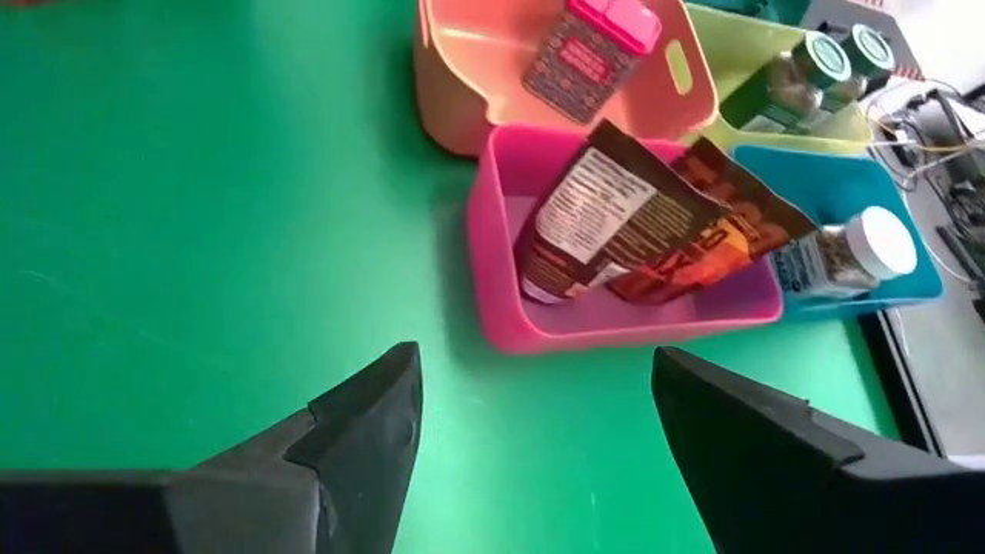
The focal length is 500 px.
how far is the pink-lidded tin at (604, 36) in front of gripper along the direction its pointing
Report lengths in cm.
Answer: 26.8 cm
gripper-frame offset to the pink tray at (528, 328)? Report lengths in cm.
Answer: Right by 0.3 cm, down by 5.1 cm, forward by 12.3 cm
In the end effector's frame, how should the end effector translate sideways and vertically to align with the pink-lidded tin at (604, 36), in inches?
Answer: Right by 2.2 in, up by 3.6 in
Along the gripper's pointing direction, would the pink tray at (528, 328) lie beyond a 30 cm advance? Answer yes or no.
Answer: No
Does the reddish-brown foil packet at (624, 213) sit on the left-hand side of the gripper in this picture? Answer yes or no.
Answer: No
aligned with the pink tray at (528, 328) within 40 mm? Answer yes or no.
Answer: No
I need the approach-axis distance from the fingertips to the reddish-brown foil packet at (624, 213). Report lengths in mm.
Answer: 162 mm
